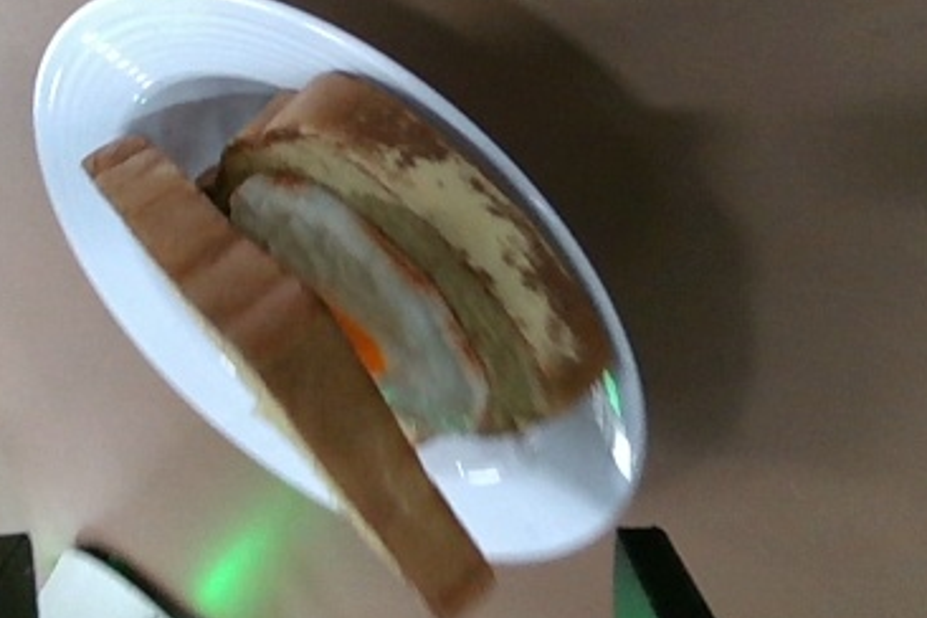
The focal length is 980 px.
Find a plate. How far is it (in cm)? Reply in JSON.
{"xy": [84, 84], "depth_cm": 30.0}
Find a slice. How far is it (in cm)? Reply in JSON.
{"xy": [312, 388], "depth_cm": 21.4}
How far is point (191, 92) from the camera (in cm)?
28.7
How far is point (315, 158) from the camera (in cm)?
22.7
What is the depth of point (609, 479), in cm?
26.9
